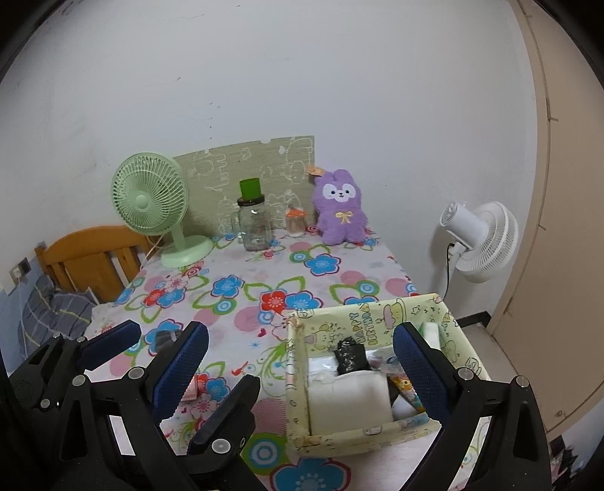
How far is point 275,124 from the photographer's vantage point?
579 millimetres

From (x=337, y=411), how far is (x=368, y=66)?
0.79m

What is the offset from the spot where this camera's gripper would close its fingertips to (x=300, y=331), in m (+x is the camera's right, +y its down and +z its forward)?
(-0.001, 0.048, 0.134)

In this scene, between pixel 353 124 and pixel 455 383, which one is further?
pixel 353 124

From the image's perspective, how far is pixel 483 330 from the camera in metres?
1.05

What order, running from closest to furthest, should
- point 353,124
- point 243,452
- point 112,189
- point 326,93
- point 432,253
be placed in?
point 243,452
point 112,189
point 326,93
point 353,124
point 432,253

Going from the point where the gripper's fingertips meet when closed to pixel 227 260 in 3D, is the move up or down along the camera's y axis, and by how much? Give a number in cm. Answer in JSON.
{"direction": "up", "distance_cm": 3.4}

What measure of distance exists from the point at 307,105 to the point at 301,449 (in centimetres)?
71.5

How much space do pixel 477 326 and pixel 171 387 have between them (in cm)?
158.6

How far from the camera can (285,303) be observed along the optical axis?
426 mm

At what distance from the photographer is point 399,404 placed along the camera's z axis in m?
0.21

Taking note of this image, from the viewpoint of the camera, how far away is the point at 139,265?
0.75m

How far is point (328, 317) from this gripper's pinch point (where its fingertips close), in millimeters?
141

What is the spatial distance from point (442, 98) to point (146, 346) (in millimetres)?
1037

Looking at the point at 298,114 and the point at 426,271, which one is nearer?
the point at 298,114

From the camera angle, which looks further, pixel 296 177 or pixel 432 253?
pixel 432 253

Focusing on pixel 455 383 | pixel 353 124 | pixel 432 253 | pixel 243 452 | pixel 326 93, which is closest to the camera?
pixel 455 383

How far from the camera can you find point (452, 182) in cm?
67.3

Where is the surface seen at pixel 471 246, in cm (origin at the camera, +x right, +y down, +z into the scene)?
(54.9, -4.0, 59.7)

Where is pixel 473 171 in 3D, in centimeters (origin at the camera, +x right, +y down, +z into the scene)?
(65.1, -32.8, 64.8)

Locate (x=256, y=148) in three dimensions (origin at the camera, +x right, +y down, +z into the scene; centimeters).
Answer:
(-12.6, -32.0, 61.1)

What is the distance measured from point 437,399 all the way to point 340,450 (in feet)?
0.45

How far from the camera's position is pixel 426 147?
2.019ft

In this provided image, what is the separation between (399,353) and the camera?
0.334 feet

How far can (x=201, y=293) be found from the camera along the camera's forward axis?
0.47 meters

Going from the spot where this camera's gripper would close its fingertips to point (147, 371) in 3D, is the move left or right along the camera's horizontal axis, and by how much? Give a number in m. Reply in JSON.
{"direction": "left", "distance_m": 0.058}

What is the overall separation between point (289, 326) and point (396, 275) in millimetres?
317
